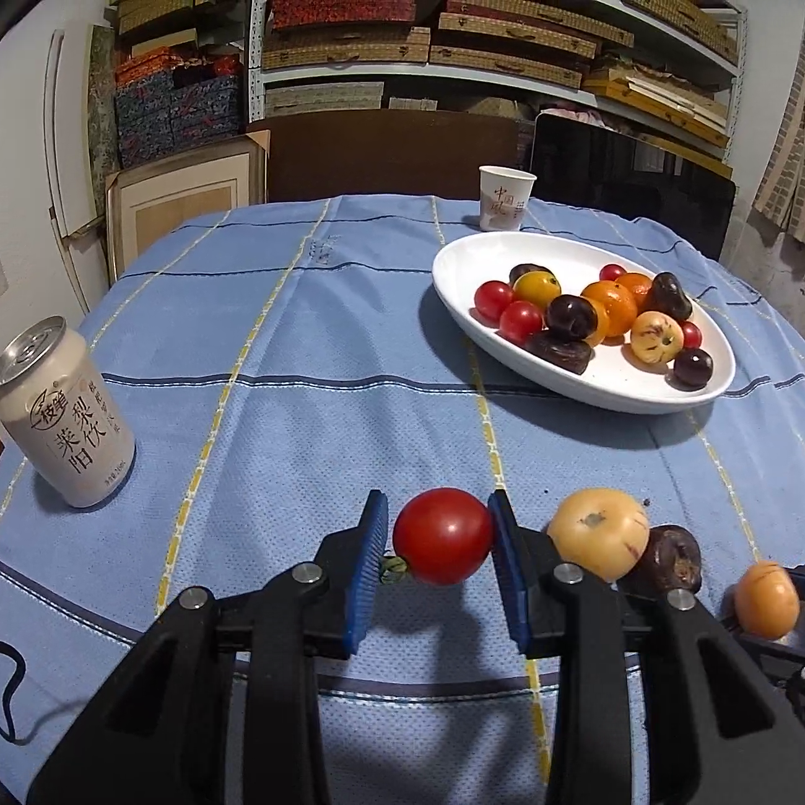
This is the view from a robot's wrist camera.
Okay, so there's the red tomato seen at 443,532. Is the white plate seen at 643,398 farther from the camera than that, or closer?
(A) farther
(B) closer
(A)
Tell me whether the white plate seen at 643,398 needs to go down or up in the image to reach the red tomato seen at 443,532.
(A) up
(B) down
(B)
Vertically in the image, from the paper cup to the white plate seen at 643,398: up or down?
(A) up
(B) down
(B)
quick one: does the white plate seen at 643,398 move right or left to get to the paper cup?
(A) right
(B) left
(B)
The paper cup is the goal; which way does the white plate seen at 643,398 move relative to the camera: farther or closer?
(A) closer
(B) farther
(B)
